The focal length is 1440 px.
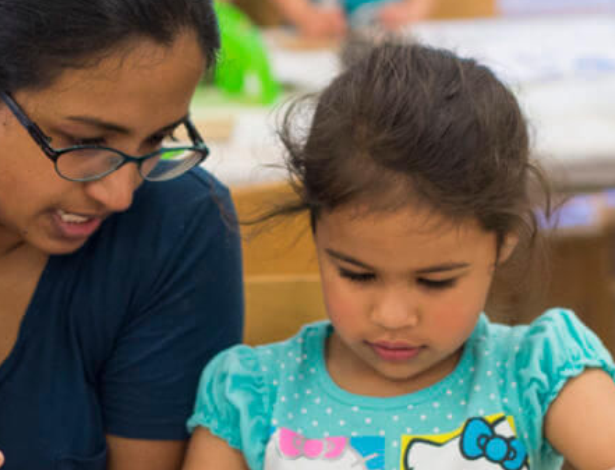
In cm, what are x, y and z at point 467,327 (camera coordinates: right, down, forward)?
(16, 9, 149)

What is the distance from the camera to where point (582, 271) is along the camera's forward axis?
316cm

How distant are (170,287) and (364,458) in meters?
0.29

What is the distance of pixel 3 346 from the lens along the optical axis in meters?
1.57

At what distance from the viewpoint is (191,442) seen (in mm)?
1581

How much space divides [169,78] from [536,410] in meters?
0.51

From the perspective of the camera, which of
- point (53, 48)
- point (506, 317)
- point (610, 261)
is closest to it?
point (53, 48)

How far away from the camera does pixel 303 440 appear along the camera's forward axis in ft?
5.00

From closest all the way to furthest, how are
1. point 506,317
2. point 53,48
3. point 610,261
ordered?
1. point 53,48
2. point 506,317
3. point 610,261

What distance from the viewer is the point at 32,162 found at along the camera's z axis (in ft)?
4.80

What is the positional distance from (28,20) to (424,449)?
598mm

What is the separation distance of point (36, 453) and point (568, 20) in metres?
2.87

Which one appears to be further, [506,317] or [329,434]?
[506,317]

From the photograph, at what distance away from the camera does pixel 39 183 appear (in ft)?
4.81

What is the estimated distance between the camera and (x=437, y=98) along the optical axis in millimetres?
1512

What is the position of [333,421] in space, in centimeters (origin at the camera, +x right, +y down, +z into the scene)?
(3, 20, 153)

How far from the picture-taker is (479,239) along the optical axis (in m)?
1.50

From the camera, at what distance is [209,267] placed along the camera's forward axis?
1.62 metres

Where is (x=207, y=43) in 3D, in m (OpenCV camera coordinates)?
(-0.11, -0.20, 1.52)

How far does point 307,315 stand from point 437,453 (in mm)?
373

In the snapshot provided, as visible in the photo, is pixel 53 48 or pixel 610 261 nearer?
pixel 53 48

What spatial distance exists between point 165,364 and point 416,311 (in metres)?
0.30

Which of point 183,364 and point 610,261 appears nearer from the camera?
point 183,364
